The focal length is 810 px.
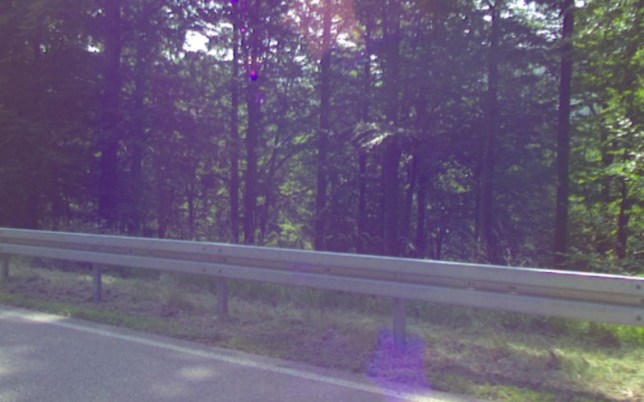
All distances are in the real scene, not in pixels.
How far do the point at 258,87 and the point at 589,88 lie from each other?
19606 mm

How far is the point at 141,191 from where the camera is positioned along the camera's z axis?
28000 millimetres

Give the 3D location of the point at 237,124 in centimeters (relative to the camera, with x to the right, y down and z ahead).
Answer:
(-517, -455, 4915)

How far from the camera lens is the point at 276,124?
159 ft

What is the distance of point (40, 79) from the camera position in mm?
29690

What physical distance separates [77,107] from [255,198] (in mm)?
18475

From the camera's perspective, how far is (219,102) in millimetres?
52323

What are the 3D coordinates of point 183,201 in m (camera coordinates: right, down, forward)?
(-12.74, 0.01, 73.75)

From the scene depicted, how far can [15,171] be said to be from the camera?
25575 mm

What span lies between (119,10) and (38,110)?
14.8 feet

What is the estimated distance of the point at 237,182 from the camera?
49383 millimetres

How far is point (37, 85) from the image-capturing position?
31551 mm

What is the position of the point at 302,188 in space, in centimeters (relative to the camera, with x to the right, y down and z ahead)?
(-155, -100, 6051)

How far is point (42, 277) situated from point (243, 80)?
3994cm

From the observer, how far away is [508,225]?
5445 cm

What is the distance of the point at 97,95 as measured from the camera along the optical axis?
89.7 ft
